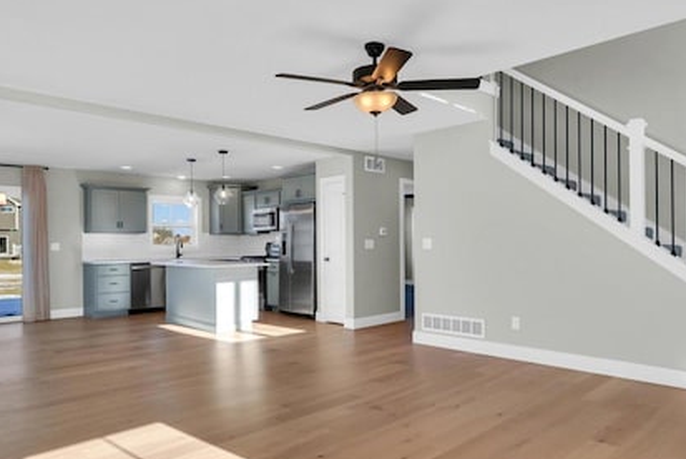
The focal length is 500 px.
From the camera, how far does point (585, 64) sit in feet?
19.0

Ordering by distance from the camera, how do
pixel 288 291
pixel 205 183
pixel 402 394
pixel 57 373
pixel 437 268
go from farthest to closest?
pixel 205 183 → pixel 288 291 → pixel 437 268 → pixel 57 373 → pixel 402 394

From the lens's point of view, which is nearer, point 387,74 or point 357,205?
point 387,74

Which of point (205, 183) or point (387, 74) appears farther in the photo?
point (205, 183)

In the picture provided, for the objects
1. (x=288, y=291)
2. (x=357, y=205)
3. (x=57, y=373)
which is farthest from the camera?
(x=288, y=291)

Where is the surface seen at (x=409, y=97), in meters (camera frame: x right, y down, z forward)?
(0.64, -1.26, 4.79)

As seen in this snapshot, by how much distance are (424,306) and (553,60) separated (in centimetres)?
340

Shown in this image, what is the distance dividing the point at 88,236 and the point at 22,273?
121 cm

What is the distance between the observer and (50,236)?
8474 millimetres

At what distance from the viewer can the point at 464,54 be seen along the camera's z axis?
143 inches

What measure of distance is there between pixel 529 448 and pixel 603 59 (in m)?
4.57

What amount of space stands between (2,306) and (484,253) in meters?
9.02

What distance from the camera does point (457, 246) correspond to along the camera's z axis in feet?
18.9

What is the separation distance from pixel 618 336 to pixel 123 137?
227 inches

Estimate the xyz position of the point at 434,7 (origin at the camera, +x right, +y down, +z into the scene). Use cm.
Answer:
(53, -128, 288)

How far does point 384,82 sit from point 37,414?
3.45 metres

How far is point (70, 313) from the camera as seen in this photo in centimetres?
869

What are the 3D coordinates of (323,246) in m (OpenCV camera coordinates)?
(-0.30, 0.27, 7.94)

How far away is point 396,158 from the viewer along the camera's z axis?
800 centimetres

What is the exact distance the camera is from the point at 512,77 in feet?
19.5

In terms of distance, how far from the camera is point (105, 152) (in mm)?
7170

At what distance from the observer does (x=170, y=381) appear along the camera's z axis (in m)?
4.58

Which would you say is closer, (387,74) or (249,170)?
(387,74)
